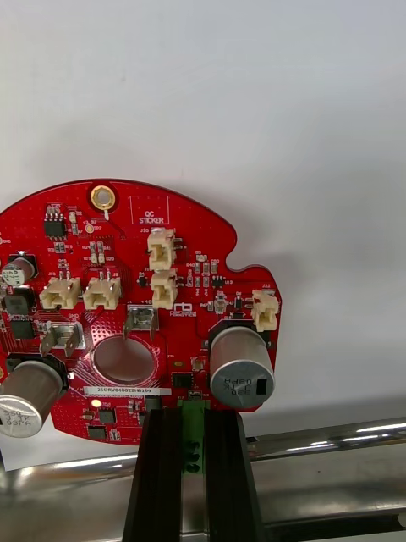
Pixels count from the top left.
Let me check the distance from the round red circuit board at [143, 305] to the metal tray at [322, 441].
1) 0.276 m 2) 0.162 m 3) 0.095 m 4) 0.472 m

3) 0.095 m

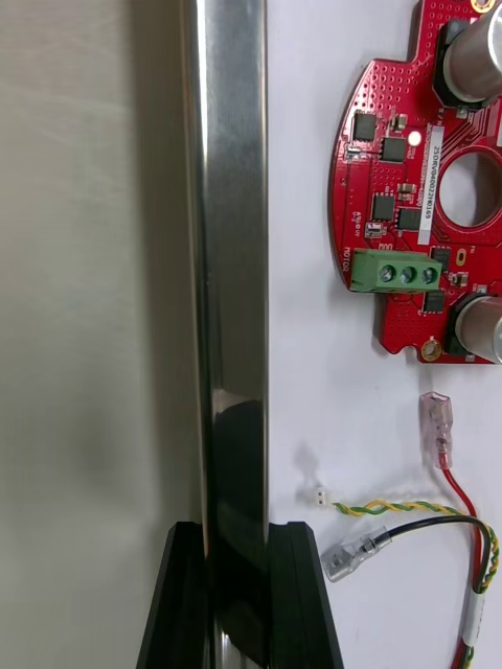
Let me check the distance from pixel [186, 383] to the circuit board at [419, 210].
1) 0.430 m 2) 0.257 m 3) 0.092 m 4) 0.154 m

3) 0.092 m

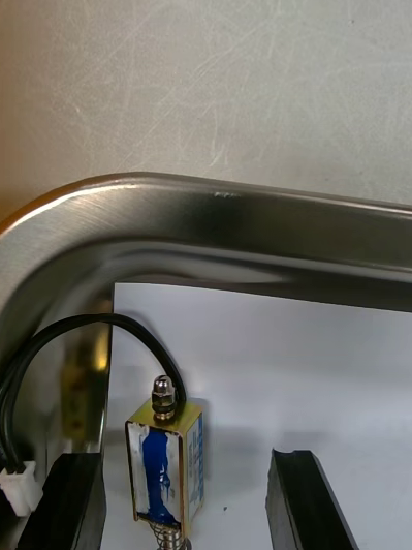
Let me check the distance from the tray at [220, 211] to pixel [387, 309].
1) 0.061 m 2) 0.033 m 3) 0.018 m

1) 0.061 m

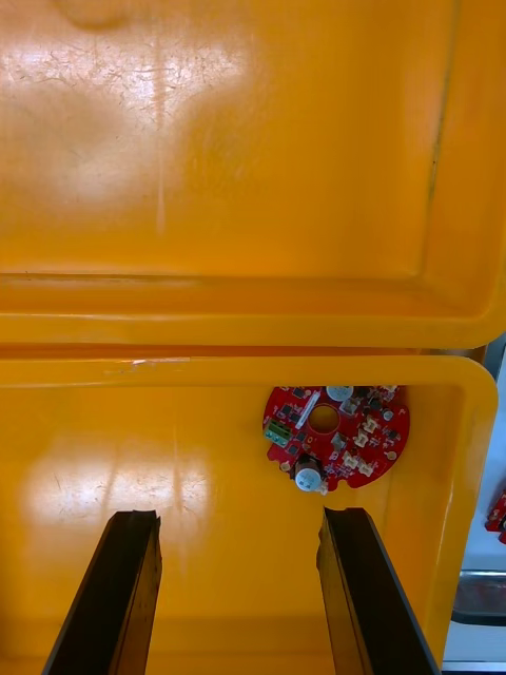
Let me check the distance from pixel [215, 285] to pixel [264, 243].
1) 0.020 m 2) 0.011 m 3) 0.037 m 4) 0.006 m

3) 0.037 m

